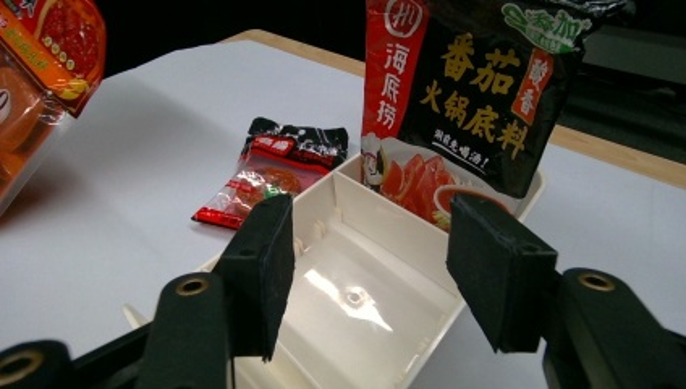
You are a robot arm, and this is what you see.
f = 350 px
Input: How far is point <245, 158> from where the picture was taken? Round it.
Output: Around 0.37 metres
Input: ok so point <455, 179> and point <376, 102>, which one is further away from the camera in this shot
Output: Point <376, 102>
Input: depth of point <63, 180>
Round it.
Output: Around 0.37 metres
Input: What's the depth of point <379, 232> in this frame? Round it.
Output: Around 0.28 metres
Input: what depth is point <662, 73> at
Round it.
Output: Around 1.33 metres
Input: What's the depth of point <68, 23> in this frame? Round it.
Output: Around 0.32 metres
Input: Q: distance between point <68, 23> and point <376, 102>? Round it.
Output: Around 0.30 metres
